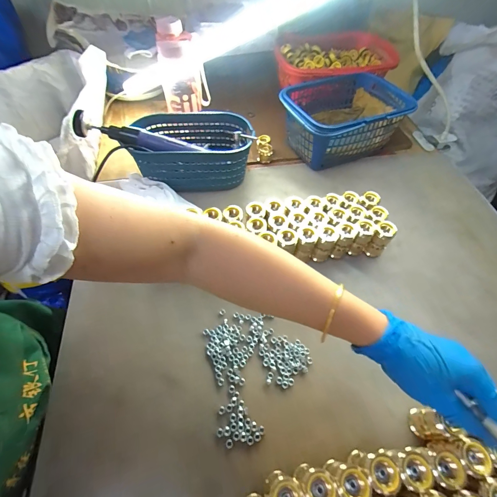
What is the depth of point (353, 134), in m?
0.54
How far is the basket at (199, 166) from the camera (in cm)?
55.5
